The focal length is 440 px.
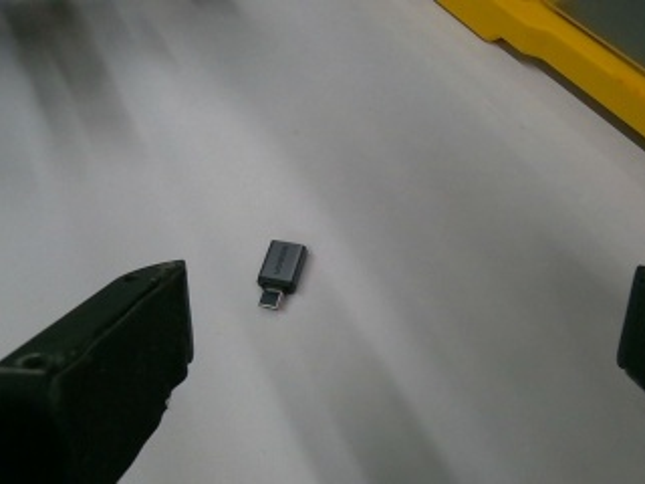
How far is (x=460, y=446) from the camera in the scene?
0.444ft

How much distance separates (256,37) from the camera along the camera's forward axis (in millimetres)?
254

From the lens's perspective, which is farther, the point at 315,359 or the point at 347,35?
the point at 347,35

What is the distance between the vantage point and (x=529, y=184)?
0.585ft

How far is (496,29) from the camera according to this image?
21.1 cm

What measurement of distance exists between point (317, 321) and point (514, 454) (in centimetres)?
7.9

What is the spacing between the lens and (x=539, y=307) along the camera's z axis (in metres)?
0.152

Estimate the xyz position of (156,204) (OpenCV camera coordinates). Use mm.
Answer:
(-74, -17, 204)

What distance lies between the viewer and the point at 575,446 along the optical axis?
130 mm

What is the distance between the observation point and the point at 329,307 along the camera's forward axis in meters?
0.166

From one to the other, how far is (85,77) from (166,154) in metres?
0.085

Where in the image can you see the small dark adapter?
(281,269)

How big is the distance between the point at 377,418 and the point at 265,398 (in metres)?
0.039

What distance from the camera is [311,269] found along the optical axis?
0.574ft

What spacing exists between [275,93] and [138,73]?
84 mm

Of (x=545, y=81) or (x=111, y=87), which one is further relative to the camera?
(x=111, y=87)

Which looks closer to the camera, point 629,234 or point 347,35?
point 629,234

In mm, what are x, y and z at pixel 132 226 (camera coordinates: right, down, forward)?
(-83, -7, 199)
